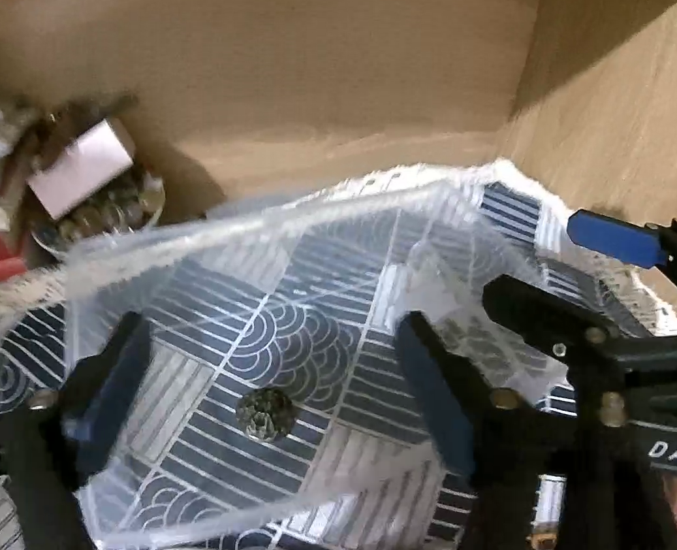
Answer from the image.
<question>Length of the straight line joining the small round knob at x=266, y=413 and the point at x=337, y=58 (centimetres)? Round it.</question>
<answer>Around 29 cm, point to point.</answer>
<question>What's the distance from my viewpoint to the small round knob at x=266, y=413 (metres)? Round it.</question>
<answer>The camera is 0.21 m from the small round knob at x=266, y=413.</answer>
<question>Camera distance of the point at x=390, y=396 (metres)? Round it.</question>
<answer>0.24 m.</answer>
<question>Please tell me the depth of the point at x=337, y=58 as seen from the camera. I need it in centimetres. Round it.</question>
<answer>Approximately 31 cm.</answer>
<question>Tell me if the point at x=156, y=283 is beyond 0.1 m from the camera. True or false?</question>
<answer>true</answer>
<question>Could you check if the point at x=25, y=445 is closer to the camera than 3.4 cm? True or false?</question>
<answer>false</answer>
